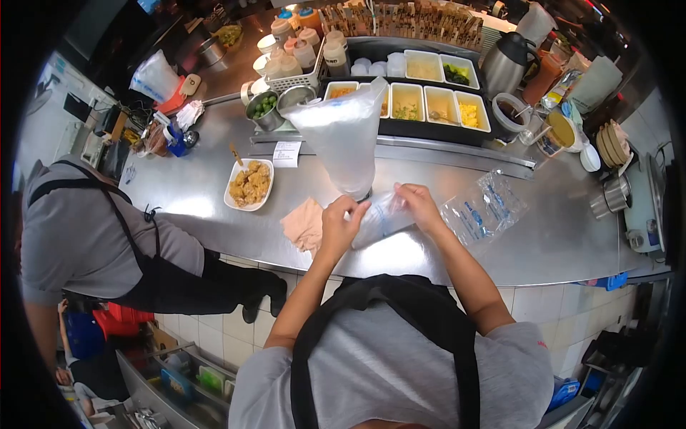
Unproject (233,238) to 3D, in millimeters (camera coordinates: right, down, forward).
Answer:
(-336, 71, 587)

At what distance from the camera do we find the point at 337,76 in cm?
54.8

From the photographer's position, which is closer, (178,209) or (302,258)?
(302,258)

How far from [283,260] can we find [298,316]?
8.66 inches

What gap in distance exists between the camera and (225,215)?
1.993 feet

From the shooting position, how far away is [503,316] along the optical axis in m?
0.28

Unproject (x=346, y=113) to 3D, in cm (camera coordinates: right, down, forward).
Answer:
(-0.1, -12.9, 25.8)

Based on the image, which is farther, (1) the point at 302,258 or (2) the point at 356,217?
(1) the point at 302,258

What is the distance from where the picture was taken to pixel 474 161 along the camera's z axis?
51.8cm

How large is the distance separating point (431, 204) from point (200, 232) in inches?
26.62

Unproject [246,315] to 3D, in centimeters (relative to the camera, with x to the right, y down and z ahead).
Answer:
(-70.6, 70.7, 131.2)

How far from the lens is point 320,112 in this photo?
254 mm

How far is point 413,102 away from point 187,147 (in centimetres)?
87.7

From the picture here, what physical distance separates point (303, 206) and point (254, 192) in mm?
153

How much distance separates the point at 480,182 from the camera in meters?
0.50

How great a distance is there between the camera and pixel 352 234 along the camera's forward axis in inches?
15.03

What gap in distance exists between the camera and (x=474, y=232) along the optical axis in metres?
0.48

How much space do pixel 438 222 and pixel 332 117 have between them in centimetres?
26.7

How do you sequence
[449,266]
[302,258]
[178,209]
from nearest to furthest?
1. [449,266]
2. [302,258]
3. [178,209]

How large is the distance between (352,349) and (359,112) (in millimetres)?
297

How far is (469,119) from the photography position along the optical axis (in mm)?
516

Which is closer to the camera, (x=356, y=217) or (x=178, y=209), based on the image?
(x=356, y=217)

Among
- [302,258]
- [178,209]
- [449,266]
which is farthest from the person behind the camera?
[178,209]
